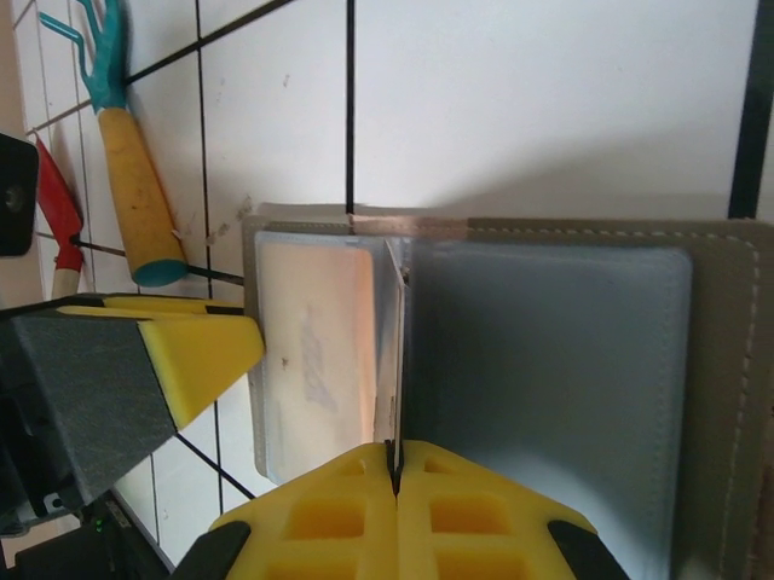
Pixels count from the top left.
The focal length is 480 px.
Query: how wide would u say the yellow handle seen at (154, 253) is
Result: roughly 2.3 cm
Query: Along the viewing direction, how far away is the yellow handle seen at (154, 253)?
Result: roughly 22.4 cm
